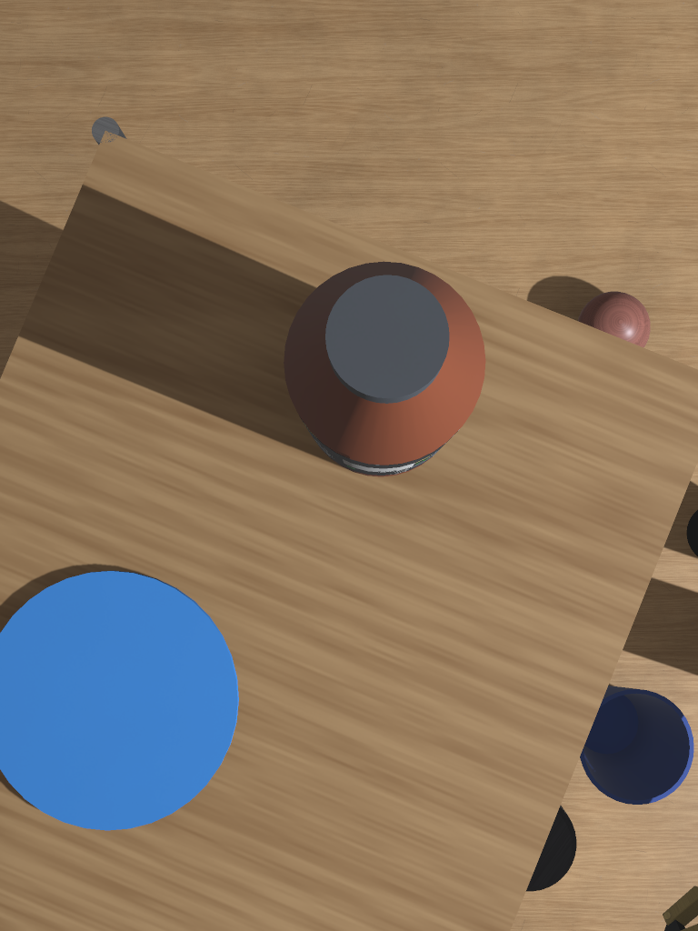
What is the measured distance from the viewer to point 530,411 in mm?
461

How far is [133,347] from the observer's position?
464mm

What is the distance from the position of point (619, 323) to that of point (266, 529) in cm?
55.8

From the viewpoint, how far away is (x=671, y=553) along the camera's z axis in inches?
39.25

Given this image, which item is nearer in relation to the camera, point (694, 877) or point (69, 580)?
point (69, 580)

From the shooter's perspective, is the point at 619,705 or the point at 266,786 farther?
the point at 619,705

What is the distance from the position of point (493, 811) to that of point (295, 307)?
0.20 m

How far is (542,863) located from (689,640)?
0.23 meters

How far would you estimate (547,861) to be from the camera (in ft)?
2.85

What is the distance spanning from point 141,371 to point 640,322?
57.9cm

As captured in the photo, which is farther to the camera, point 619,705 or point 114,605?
point 619,705

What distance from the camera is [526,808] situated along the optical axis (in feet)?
1.49

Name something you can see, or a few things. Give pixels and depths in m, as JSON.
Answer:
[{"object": "coaster", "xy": [114, 700], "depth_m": 0.454}, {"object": "bottle", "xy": [383, 366], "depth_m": 0.305}]

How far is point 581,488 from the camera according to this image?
1.506 feet

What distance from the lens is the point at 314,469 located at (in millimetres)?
461

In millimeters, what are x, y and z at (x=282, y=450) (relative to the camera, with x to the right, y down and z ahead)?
(-24, -5, 461)

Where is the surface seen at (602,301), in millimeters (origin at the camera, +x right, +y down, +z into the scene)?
(193, -125, 961)

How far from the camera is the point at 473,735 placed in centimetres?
45.6
